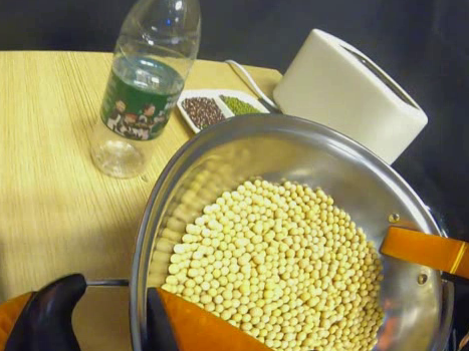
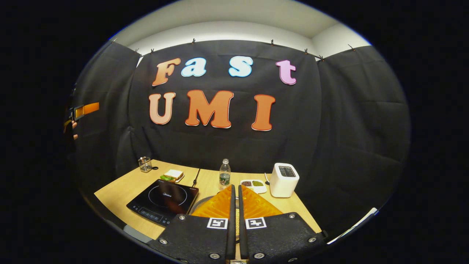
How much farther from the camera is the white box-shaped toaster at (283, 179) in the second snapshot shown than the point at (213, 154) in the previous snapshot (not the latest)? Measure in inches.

11.5 inches

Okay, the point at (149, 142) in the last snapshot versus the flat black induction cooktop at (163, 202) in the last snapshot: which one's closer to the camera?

the flat black induction cooktop at (163, 202) in the last snapshot

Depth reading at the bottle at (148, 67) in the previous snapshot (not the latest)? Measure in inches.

8.7 inches

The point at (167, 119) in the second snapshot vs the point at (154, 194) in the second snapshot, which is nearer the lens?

the point at (154, 194) in the second snapshot

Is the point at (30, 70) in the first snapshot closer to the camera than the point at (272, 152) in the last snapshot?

yes

